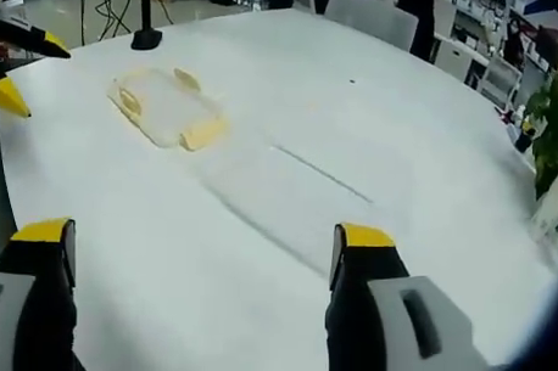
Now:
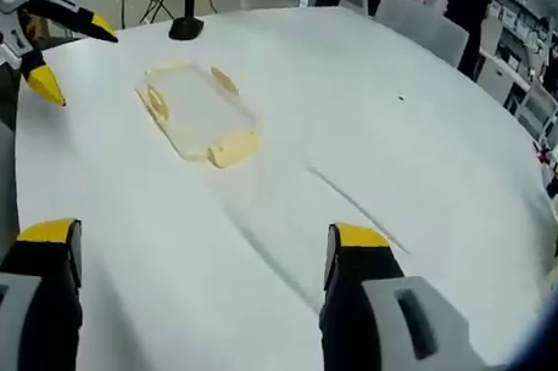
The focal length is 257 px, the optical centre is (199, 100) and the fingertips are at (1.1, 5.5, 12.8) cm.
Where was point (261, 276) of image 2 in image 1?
[243, 235]
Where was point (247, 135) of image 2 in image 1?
[214, 121]
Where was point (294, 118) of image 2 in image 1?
[254, 105]
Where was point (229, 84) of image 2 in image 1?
[192, 82]
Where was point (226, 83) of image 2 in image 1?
[188, 81]
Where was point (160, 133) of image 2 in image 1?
[133, 128]
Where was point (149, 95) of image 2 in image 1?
[121, 96]
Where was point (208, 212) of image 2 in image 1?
[187, 188]
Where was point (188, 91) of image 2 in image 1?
[155, 91]
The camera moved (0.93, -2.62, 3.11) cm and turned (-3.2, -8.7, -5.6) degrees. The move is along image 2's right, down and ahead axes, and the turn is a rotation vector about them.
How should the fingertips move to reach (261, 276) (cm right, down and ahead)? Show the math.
Match in image 1: (243, 235)
Lens distortion: too large to triangulate
Depth by eye ≈ 16.1 cm
Right of the camera ≈ 4.8 cm
Down from the camera ≈ 13.7 cm
From the fingertips = (right, down, depth) - fingertips = (4.8, 13.7, 16.1) - (1.1, 5.5, 12.8) = (3.7, 8.2, 3.3) cm
Is that point where the fingertips would close? no
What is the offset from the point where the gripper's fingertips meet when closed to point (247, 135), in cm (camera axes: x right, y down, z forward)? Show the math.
Match in image 1: (214, 121)
Lens distortion: small
Corrected for the turn = (214, 121) rotated by (3.2, 8.7, 5.6) degrees = (252, 110)
Parallax in y = 110 - 135 = -25 px
Pixels from centre = 110 - 100 = 10 px
Depth = (focal length × move down - pixels from centre × move ahead) / parallax = (257 × (-2.62) - 10 × 3.11) / (-25) = (-673.34 - 31.1) / (-25) = -704.44 / (-25) = 28.2 cm
Right of the camera ≈ 5.4 cm
Down from the camera ≈ 4.0 cm
From the fingertips = (right, down, depth) - fingertips = (5.4, 4.0, 28.2) - (1.1, 5.5, 12.8) = (4.3, -1.5, 15.4) cm
Is that point where the fingertips would close? no
